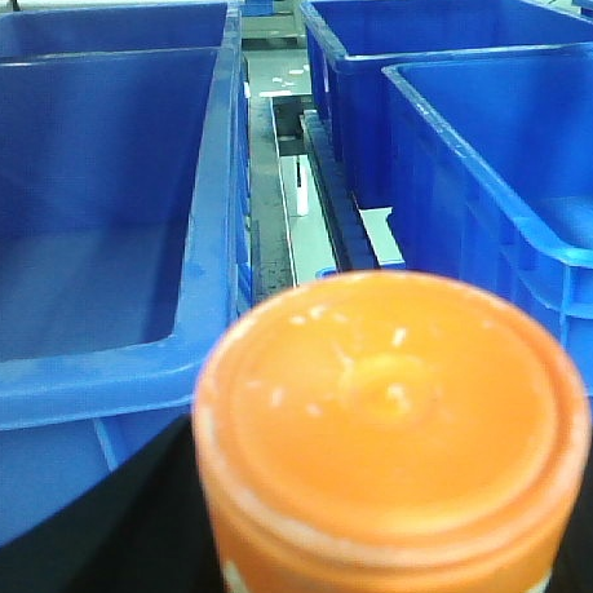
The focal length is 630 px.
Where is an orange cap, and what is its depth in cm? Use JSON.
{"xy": [383, 410], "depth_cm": 7.8}
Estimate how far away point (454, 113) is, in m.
0.620
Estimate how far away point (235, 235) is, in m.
0.297
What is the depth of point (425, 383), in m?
0.082
